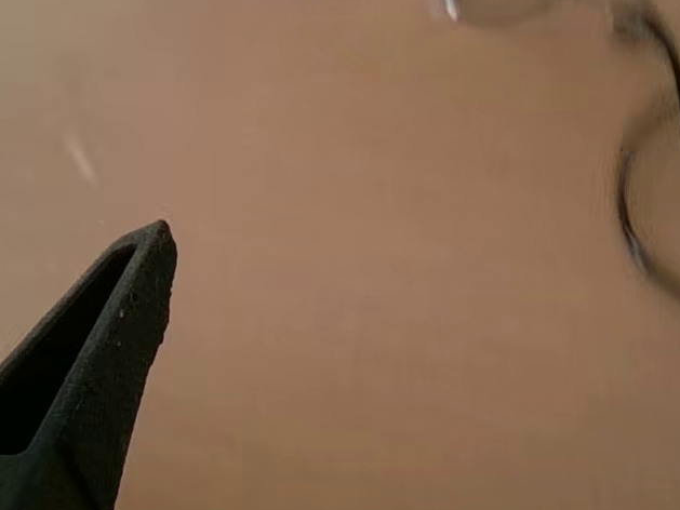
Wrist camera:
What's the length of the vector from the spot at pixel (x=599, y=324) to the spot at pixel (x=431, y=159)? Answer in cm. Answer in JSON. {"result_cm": 11.0}
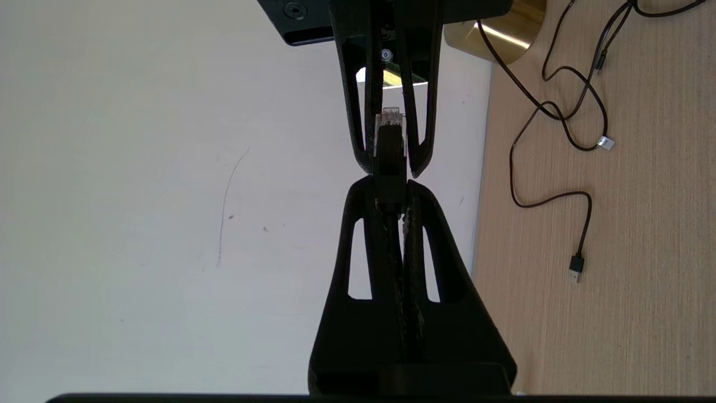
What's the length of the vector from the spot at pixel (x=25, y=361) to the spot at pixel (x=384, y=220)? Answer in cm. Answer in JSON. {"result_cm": 48.8}
